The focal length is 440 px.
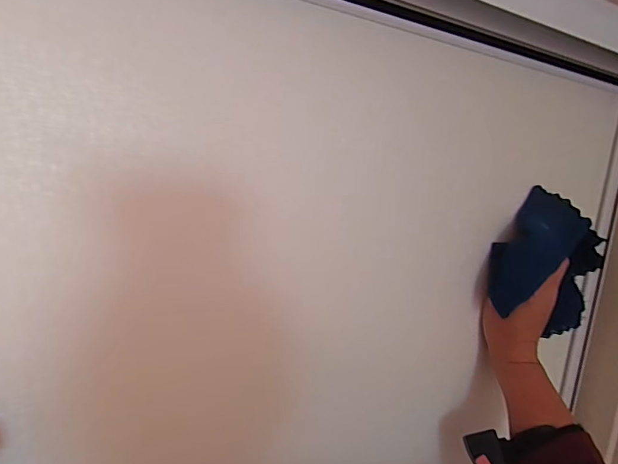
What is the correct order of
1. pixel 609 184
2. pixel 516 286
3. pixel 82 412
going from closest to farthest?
pixel 82 412, pixel 516 286, pixel 609 184

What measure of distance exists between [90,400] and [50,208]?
0.501ft

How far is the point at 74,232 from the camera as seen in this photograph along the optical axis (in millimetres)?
295

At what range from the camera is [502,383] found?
437mm

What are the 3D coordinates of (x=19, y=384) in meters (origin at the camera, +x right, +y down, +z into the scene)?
(-0.191, 0.102, 0.285)

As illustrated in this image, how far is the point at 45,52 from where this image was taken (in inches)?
10.88

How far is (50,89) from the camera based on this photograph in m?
0.278

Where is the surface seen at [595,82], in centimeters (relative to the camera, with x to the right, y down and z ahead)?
(33.8, -17.2, 53.4)

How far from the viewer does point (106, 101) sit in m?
0.292

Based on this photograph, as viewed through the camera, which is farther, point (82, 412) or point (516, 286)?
point (516, 286)

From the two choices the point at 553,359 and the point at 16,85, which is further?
the point at 553,359

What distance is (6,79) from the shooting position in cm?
26.8

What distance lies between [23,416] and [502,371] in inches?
16.56

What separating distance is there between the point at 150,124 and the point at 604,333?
1.833 feet

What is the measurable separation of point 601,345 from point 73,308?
0.582 meters

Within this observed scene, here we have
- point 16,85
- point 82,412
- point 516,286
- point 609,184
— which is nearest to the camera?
point 16,85

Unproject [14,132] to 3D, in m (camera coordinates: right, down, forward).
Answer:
(-0.173, -0.057, 0.272)

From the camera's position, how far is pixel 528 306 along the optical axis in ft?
1.411

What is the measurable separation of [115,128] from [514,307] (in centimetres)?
37.8

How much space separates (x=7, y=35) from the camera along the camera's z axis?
26.7 cm

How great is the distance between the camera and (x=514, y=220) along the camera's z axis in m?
0.459

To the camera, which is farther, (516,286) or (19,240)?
(516,286)

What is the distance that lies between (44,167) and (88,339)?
0.122 meters
